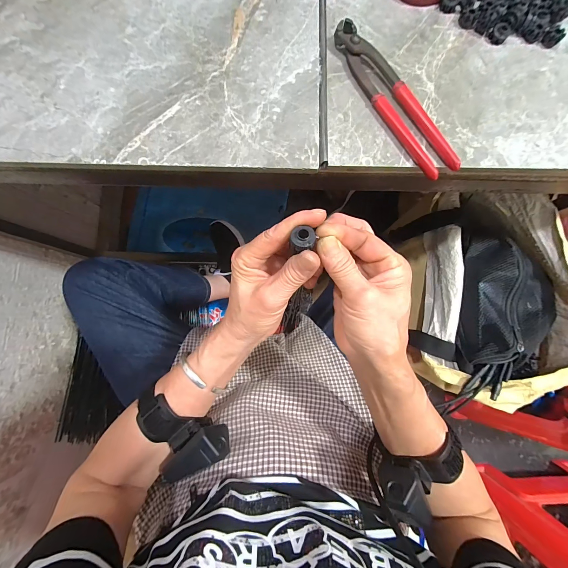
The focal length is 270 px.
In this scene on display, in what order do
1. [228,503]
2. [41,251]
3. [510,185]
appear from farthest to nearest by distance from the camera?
[41,251], [510,185], [228,503]

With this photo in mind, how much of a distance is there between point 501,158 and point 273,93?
0.260 m

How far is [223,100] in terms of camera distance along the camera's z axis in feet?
1.003

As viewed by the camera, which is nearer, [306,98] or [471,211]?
[306,98]

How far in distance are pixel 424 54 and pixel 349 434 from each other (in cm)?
47.7

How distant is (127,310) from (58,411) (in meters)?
0.583

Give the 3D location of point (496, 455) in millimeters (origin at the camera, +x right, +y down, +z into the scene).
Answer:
(759, 612, 976)

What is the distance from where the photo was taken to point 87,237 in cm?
88.8

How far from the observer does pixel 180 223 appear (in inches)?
40.88

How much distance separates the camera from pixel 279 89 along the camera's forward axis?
12.12 inches

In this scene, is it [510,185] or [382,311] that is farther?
[510,185]

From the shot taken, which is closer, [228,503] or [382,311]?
[382,311]

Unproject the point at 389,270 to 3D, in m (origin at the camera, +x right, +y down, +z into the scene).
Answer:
(0.085, -0.011, 0.218)

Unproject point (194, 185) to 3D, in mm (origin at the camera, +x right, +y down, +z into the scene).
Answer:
(-329, -364, 1005)

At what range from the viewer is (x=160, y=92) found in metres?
0.305

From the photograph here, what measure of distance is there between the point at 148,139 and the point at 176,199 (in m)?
0.777

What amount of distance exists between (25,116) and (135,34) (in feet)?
0.503

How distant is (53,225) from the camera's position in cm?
75.6

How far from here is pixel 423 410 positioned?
0.240 metres

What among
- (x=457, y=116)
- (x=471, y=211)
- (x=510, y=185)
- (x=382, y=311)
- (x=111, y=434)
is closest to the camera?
(x=382, y=311)

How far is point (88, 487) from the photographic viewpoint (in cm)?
25.0

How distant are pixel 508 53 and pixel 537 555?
112.5 cm

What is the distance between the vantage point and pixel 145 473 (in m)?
0.277
